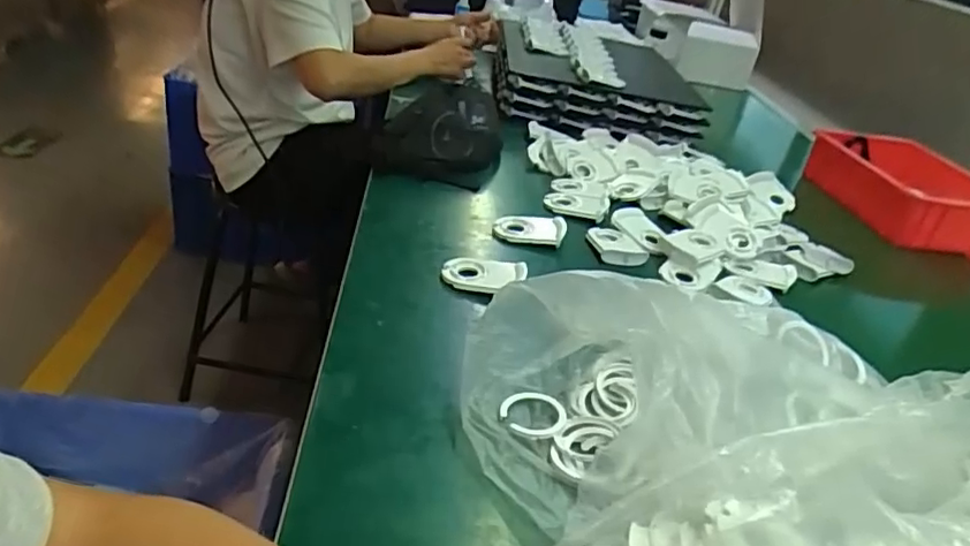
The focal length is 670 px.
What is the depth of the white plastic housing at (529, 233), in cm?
79.1
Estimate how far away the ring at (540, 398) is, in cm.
51.1
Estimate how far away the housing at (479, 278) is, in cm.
67.5
